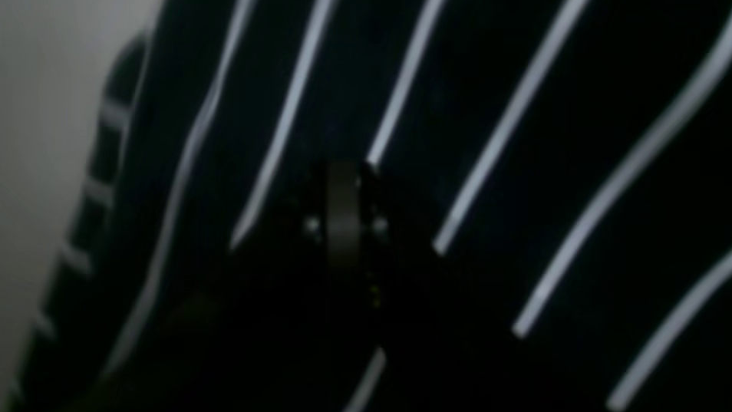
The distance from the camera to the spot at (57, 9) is 6 inches.
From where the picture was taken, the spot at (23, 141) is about 6 inches away.
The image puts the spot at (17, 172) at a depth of 6 inches.
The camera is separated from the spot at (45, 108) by 6 inches.
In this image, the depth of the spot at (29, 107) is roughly 6 inches.
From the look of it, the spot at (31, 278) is 6 inches from the camera.
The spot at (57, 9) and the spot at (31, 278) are 4 inches apart.
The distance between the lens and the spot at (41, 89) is 6 inches.
